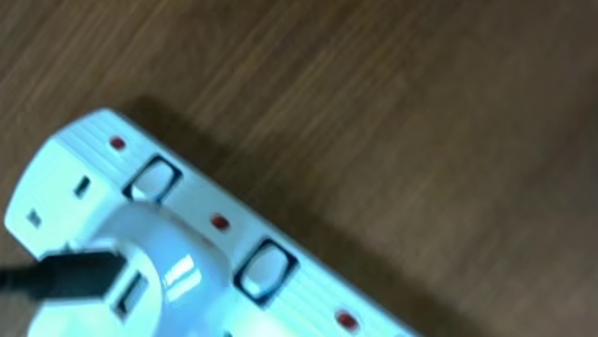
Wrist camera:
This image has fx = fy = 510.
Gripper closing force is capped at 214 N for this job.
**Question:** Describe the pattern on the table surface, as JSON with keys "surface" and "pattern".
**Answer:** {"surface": "table", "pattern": "wood grain"}

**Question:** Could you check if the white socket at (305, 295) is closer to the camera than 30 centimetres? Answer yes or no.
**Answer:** Yes

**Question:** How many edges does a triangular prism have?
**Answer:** A triangular prism has nine edges.

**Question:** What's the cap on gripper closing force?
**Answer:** 214 N

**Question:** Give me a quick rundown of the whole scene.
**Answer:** A white power strip with rocker switches and small red indicators lies diagonally on a brown wood-grain surface. A rounded white piece sits on the strip, with a dark finger-like part reaching in from the left edge. The upper right is bare wood and the image is a bit blurry.

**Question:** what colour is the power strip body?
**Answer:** White, slightly bluish

